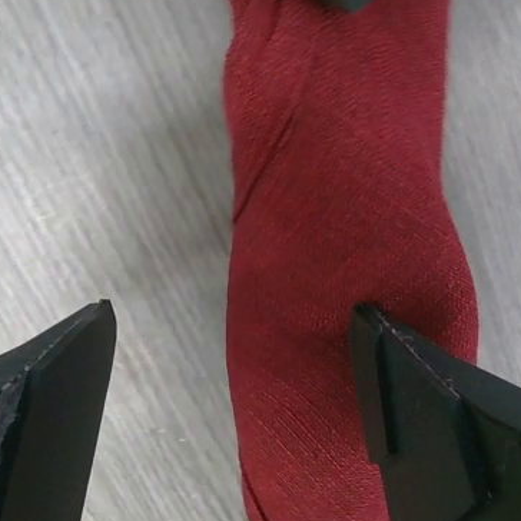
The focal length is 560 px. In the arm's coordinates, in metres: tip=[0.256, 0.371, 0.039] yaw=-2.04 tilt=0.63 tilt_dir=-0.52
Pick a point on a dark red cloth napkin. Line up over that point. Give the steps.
Dark red cloth napkin: pixel (335, 96)
Where the gripper would land: (233, 314)
Offset right in the picture ≈ 0.024 m
Offset up in the picture ≈ 0.058 m
Picture right, in the arm's axes = (cos(yaw), sin(yaw)) = (cos(-2.04), sin(-2.04)) = (-0.452, -0.892)
Picture up, in the arm's axes = (-sin(yaw), cos(yaw)) = (0.892, -0.452)
Move = offset right × picture right + offset up × picture up = 0.024 × (-0.452, -0.892) + 0.058 × (0.892, -0.452) = (0.041, -0.048) m
New position = tip + move = (0.256, 0.371) + (0.041, -0.048) = (0.297, 0.323) m
Length of the move = √(0.041² + (-0.048)²) = 0.063 m
Lined up to begin with (within 0.02 m)? 0.063 ≥ 0.02, so no
